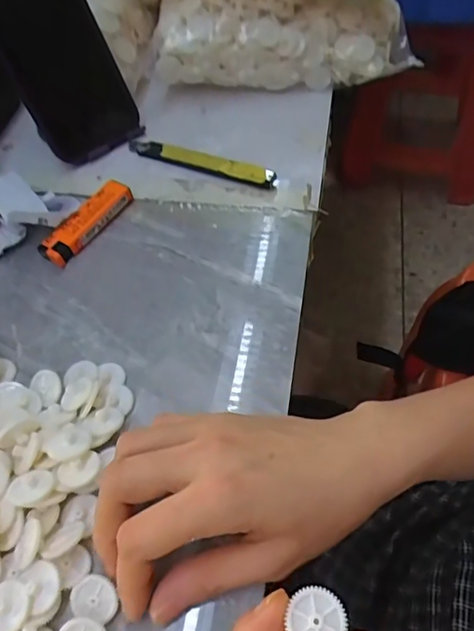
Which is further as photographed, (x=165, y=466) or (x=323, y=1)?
(x=323, y=1)

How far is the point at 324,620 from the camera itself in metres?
0.180

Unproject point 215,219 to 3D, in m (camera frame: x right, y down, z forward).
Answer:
(-0.016, -0.072, 0.382)

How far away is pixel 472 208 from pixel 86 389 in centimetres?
137.3

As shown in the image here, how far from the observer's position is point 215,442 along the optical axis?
229 millimetres

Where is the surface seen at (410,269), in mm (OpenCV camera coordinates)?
(453, -121, 1314)

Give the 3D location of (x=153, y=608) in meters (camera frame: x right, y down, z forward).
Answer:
(-0.037, 0.131, 0.226)

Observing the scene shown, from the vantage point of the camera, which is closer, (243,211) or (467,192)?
(243,211)

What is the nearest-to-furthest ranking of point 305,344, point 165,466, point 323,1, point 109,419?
point 165,466 → point 109,419 → point 323,1 → point 305,344

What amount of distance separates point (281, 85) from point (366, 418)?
1.075 feet

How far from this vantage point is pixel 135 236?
1.245 feet

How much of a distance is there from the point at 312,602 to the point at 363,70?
0.413 m

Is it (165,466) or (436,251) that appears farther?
(436,251)

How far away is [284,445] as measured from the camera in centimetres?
23.2

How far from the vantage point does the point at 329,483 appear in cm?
22.6

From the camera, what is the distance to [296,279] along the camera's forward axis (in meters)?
0.343

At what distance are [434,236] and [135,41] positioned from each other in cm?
109.7

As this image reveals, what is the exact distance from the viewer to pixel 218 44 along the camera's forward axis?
1.428ft

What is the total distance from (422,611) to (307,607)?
0.494ft

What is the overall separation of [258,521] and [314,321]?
3.279 feet

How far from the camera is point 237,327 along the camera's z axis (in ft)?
1.064

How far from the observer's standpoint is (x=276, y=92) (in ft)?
1.511

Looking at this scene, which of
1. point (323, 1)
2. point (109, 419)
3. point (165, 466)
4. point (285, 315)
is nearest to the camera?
point (165, 466)
